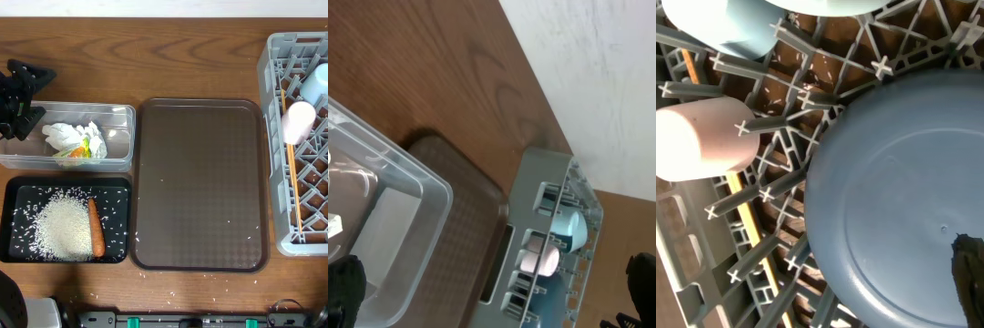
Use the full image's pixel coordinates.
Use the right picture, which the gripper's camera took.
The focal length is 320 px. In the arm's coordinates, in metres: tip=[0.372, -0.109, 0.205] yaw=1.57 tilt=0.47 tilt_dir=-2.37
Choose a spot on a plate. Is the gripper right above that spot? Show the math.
Plate: pixel (939, 201)
Spot straight below the gripper: (850, 189)
Offset right in the picture ≈ 0.051 m
Offset up in the picture ≈ -0.002 m
Picture right, in the arm's axes = (cos(yaw), sin(yaw)) = (cos(1.57), sin(1.57)) = (0.001, 1.000)
Picture up, in the arm's axes = (-sin(yaw), cos(yaw)) = (-1.000, 0.001)
Move = offset right × picture right + offset up × picture up = 0.051 × (0.001, 1.000) + (-0.002) × (-1.000, 0.001) = (0.002, 0.051) m
Goal = tip + move = (0.372, -0.109) + (0.002, 0.051) = (0.374, -0.058) m
Length of the move = √(0.002² + 0.051²) = 0.051 m
Lined up (within 0.02 m)? 0.051 ≥ 0.02, so no
